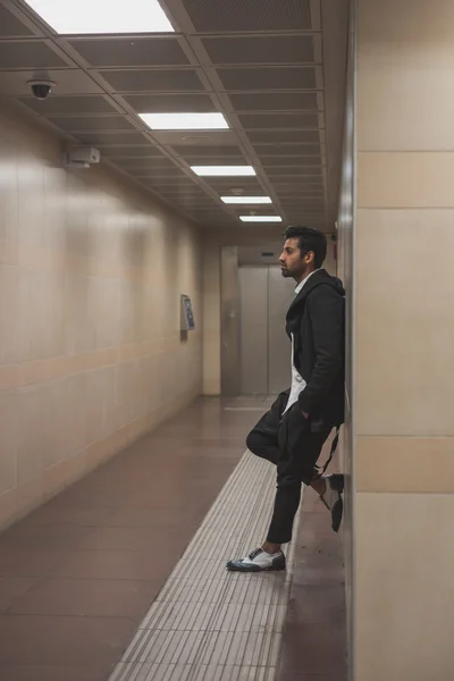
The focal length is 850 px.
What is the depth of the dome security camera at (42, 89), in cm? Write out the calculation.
Opposite edges: (28, 83), (53, 83)
True size: about 14.7 cm
Apparent size = 53 - 28 = 25 px
Distance from the camera = focal length * true size / apparent size = 850 * 14.7 / 25 = 499.8 cm
